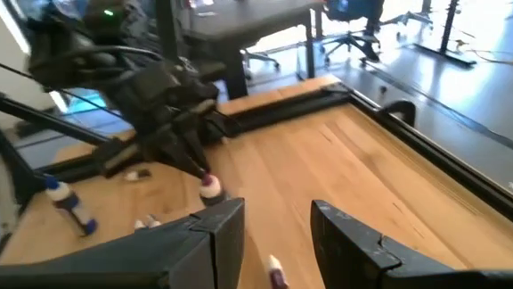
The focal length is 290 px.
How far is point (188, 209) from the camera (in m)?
0.49
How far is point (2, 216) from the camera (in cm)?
52.2
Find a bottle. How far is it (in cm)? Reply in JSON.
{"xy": [65, 199], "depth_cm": 43.6}
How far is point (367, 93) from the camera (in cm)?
261.3
